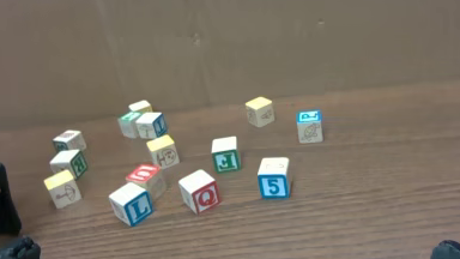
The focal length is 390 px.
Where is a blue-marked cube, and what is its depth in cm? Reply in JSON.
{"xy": [276, 166], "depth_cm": 40.3}
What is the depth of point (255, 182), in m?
0.435
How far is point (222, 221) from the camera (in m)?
0.389
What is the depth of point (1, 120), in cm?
74.2
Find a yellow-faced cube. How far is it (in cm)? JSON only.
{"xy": [164, 154], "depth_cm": 49.0}
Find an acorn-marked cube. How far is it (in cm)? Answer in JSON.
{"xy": [201, 197], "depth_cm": 40.0}
